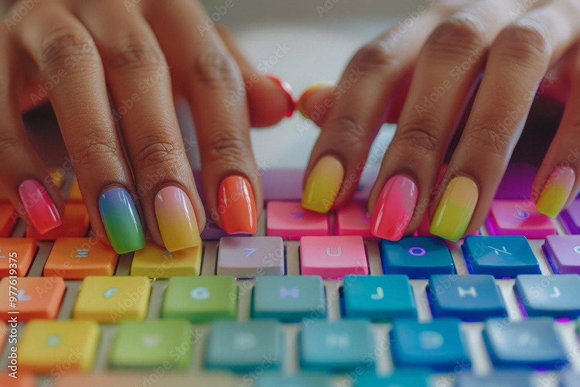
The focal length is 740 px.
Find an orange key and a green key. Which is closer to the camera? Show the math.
Orange key: pixel (80, 259), depth ≈ 17.1 cm
Green key: pixel (153, 344), depth ≈ 14.6 cm
Comparison: 14.6 < 17.1
Closer: green key
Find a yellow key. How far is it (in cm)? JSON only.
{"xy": [58, 346], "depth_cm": 14.6}
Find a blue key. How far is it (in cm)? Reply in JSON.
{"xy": [429, 344], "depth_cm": 14.7}
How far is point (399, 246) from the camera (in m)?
0.178
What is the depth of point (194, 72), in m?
0.229
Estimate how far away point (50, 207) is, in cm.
18.5
